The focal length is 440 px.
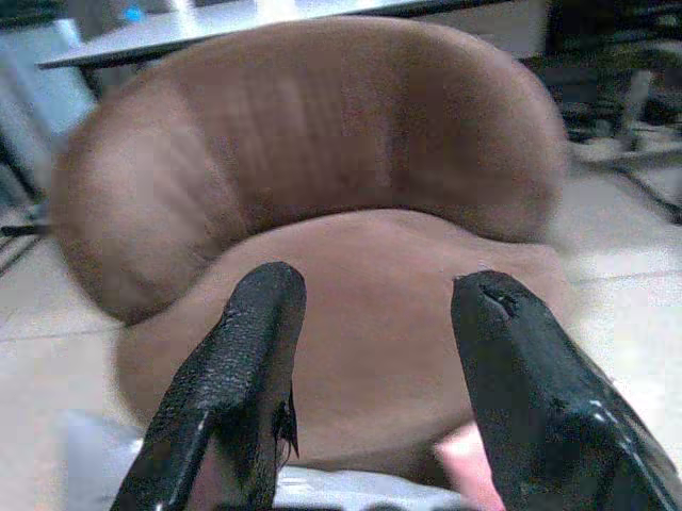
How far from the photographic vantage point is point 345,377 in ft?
1.861

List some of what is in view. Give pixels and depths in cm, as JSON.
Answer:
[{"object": "sofa seat", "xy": [362, 309], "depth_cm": 64.6}]

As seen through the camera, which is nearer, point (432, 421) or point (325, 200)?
point (432, 421)

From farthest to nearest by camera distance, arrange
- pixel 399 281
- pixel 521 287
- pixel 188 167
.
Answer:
pixel 188 167
pixel 399 281
pixel 521 287

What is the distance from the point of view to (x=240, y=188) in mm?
855

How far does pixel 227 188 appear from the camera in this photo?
33.22 inches

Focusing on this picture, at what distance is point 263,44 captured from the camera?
0.839 m

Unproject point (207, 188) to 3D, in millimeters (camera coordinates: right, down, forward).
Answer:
(-255, -126, 821)

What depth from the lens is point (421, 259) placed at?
2.415ft

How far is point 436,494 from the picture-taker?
0.458 meters

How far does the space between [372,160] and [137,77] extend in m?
0.474

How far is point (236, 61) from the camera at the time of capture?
83.2 centimetres

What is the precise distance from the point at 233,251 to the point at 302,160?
8.89 inches

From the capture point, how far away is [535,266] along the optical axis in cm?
70.8

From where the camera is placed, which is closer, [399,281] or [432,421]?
[432,421]

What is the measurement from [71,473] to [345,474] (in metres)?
0.395

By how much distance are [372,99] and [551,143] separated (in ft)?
1.090

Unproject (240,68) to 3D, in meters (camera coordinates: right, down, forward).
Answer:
(-0.195, -0.359, 0.831)
